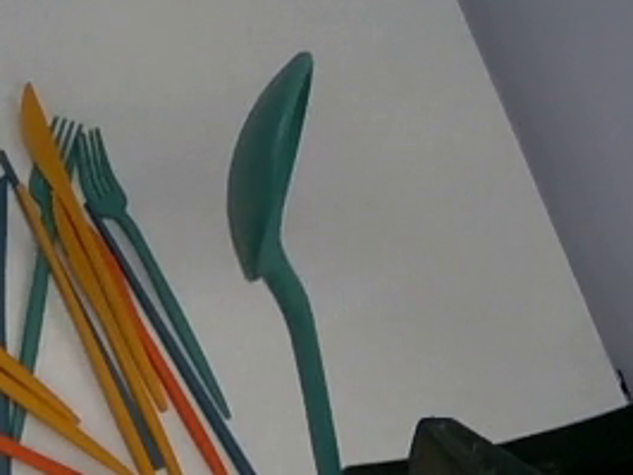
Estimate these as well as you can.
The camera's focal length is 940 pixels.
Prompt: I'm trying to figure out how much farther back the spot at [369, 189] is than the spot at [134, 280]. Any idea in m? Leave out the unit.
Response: 0.144

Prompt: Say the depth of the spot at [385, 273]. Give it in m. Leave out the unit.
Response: 0.636

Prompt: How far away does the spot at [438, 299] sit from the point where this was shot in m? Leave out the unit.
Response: 0.663

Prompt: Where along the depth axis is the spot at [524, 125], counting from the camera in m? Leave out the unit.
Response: 0.825

